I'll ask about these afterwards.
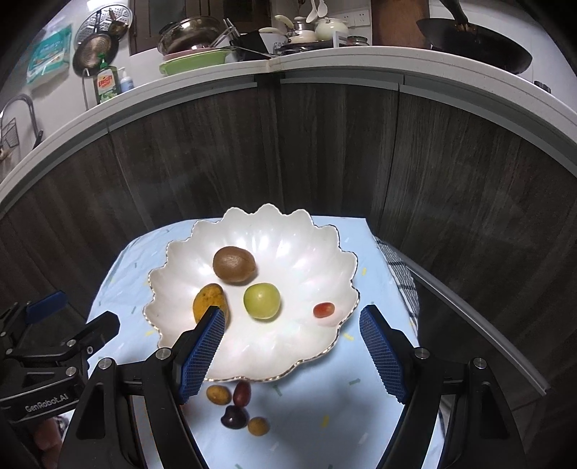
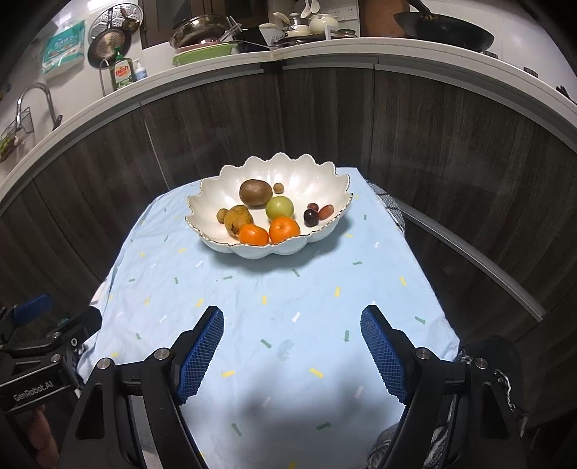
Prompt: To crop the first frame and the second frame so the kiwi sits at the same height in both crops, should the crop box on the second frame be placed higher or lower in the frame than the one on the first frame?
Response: Higher

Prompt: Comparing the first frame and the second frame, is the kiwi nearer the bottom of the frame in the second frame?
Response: No

